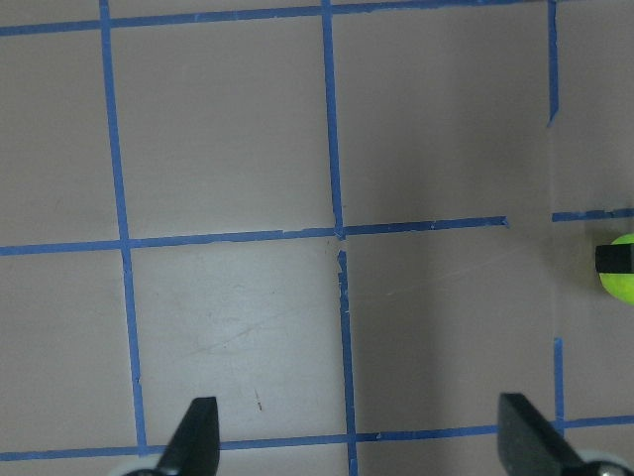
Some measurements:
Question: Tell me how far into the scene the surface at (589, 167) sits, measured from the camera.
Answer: About 50.6 centimeters

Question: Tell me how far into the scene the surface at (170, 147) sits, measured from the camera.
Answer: About 50.3 centimeters

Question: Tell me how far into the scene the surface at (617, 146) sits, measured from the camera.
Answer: About 50.4 centimeters

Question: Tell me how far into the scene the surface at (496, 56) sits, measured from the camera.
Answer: About 49.7 centimeters

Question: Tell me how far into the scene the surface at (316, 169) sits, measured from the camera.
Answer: About 50.5 centimeters

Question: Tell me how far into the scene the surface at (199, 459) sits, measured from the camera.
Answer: About 12.5 centimeters

